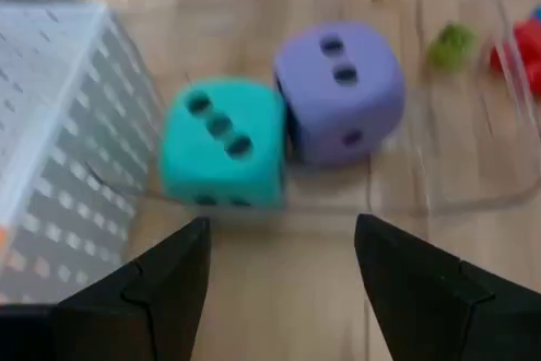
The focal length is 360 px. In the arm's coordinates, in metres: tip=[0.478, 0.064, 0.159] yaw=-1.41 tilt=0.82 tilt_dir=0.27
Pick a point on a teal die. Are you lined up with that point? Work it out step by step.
Teal die: at (222, 149)
Spot straight below the gripper: (294, 297)
Offset right in the image ≈ -0.040 m
Offset up in the image ≈ 0.079 m
Image right, in the arm's axes = (cos(yaw), sin(yaw)) = (cos(-1.41), sin(-1.41)) = (0.160, -0.987)
Image up, in the arm's axes = (-sin(yaw), cos(yaw)) = (0.987, 0.160)
Move = offset right * image right + offset up * image up = -0.040 * (0.160, -0.987) + 0.079 * (0.987, 0.160) = (0.072, 0.052) m
Goal = tip + move = (0.478, 0.064) + (0.072, 0.052) = (0.550, 0.116) m
Length of the move = sqrt(0.072^2 + 0.052^2) = 0.089 m
Lined up (within 0.02 m)? 0.089 >= 0.02, so no
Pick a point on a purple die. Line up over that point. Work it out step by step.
Purple die: at (339, 72)
Spot straight below the gripper: (294, 297)
Offset right in the image ≈ 0.039 m
Offset up in the image ≈ 0.136 m
Image right, in the arm's axes = (cos(yaw), sin(yaw)) = (cos(-1.41), sin(-1.41)) = (0.160, -0.987)
Image up, in the arm's axes = (-sin(yaw), cos(yaw)) = (0.987, 0.160)
Move = offset right * image right + offset up * image up = 0.039 * (0.160, -0.987) + 0.136 * (0.987, 0.160) = (0.140, -0.017) m
Goal = tip + move = (0.478, 0.064) + (0.140, -0.017) = (0.618, 0.047) m
Length of the move = sqrt(0.140^2 + (-0.017)^2) = 0.141 m
Lined up already (within 0.02 m)? 0.141 >= 0.02, so no
